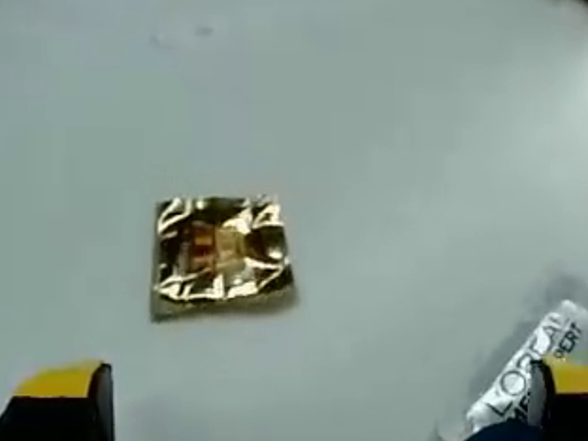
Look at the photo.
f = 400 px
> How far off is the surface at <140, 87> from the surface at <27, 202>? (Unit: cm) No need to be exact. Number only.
12
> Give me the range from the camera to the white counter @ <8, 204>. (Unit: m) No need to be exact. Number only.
0.19
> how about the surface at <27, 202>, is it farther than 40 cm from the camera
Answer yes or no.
No
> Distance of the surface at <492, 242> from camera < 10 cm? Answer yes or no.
No
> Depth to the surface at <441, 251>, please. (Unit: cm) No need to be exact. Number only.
18
